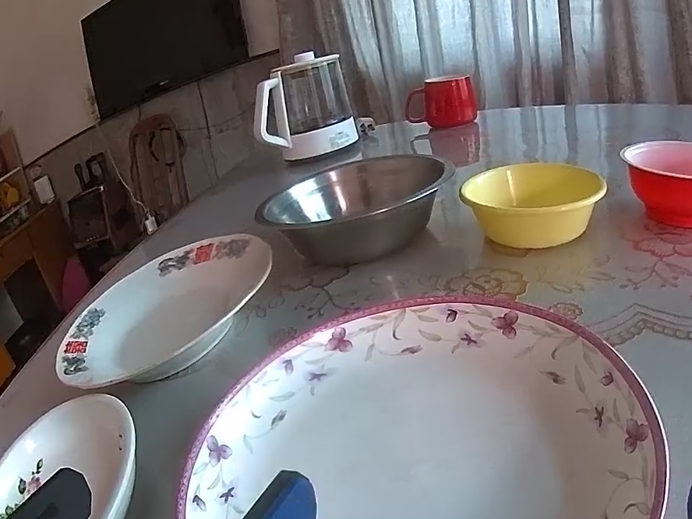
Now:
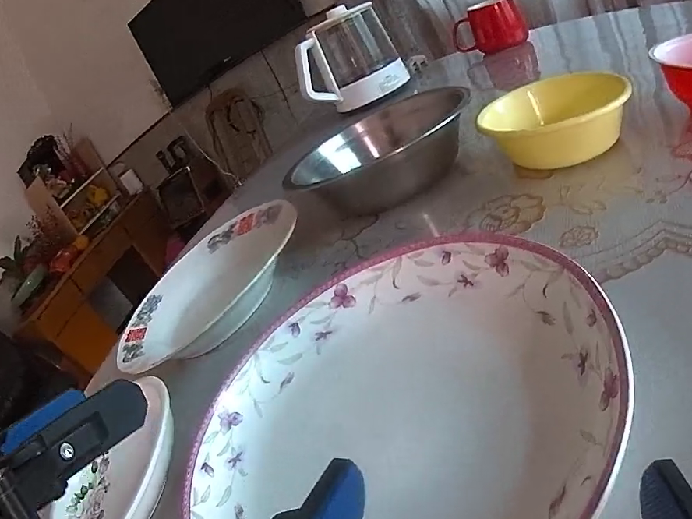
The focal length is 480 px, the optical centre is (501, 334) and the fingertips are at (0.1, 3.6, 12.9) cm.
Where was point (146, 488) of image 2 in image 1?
[113, 515]
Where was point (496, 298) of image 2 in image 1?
[501, 358]
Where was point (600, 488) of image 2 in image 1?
[656, 512]
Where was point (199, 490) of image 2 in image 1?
out of view
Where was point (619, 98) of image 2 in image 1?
[599, 192]
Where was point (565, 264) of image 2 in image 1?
[579, 332]
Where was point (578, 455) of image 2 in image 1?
[612, 489]
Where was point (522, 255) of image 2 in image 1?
[532, 321]
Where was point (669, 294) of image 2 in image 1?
[656, 364]
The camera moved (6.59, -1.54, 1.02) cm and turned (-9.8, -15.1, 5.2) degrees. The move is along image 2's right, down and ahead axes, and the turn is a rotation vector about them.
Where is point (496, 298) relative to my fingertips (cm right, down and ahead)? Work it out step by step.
In image 1: (501, 358)
Lens distortion: small
With the camera's turn undone = (501, 358) rotated by (9.8, 15.1, -5.2) degrees = (630, 269)
Disparity in x = 630 - 496 = 134 px
Pixels from centre = 630 - 501 = 129 px
Depth = (focal length × move right - pixels from centre × move ahead) / disparity = (480 × 6.59 - 129 × 1.02) / 134 = (3163.2 - 131.58) / 134 = 3031.62 / 134 = 22.6 cm
Right of the camera = (x - centre x) × depth / focal length = (496 - 501) × 22.6 / 480 = -0.2 cm
Down from the camera = (y - centre y) × depth / focal length = (298 - 334) × 22.6 / 480 = -1.7 cm
From the fingertips = (right, down, depth) - fingertips = (-0.2, -1.7, 22.6) - (0.1, 3.6, 12.9) = (-0.3, -5.3, 9.7) cm
Between the fingers? no
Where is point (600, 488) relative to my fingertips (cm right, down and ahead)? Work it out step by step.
In image 1: (656, 512)
Lens distortion: significant, but it mostly cancels in the depth
With the camera's turn undone = (656, 512) rotated by (9.8, 15.1, -5.2) degrees = (815, 419)
Disparity in x = 815 - 600 = 215 px
Pixels from centre = 815 - 501 = 314 px
Depth = (focal length × move right - pixels from centre × move ahead) / disparity = (480 × 6.59 - 314 × 1.02) / 215 = (3163.2 - 320.28) / 215 = 2842.92 / 215 = 13.2 cm
Right of the camera ≈ 2.9 cm
Down from the camera ≈ 4.5 cm
From the fingertips = (right, down, depth) - fingertips = (2.9, 4.5, 13.2) - (0.1, 3.6, 12.9) = (2.8, 0.9, 0.3) cm
Between the fingers? maybe
